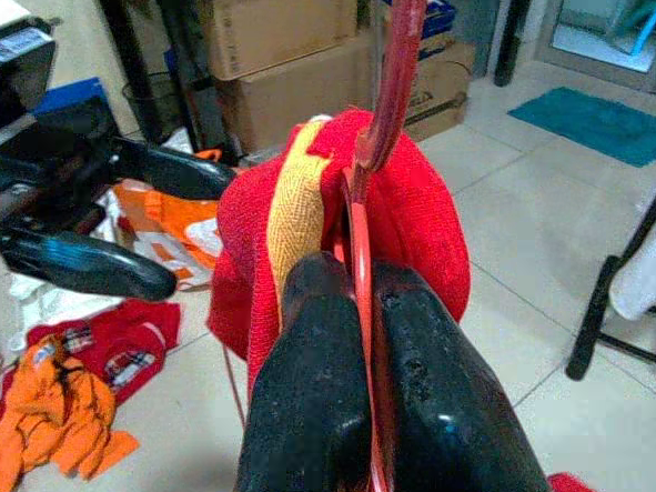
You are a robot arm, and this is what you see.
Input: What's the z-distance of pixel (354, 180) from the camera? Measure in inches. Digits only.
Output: 3.4
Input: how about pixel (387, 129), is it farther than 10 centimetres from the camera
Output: No
